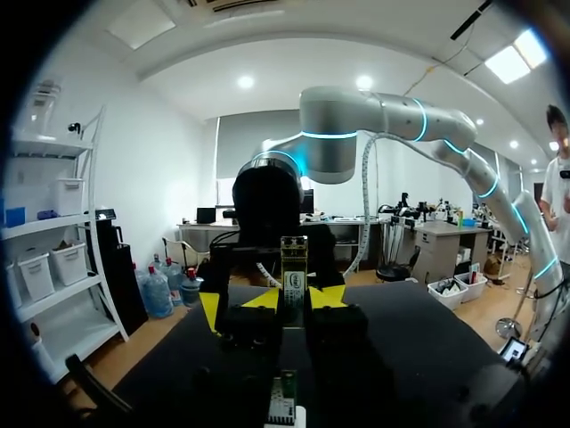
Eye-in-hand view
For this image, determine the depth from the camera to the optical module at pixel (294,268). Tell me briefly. That's 10 cm.
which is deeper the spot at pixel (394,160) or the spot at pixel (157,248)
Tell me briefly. The spot at pixel (394,160) is further.
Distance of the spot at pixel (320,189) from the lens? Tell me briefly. It's 282 cm away.
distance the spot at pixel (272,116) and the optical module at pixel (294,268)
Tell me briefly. Roughly 321 cm.
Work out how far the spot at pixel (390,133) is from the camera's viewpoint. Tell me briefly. Depth: 29 cm.
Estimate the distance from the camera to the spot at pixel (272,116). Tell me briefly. Maybe 279 cm.
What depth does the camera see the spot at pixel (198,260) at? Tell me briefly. About 180 cm.
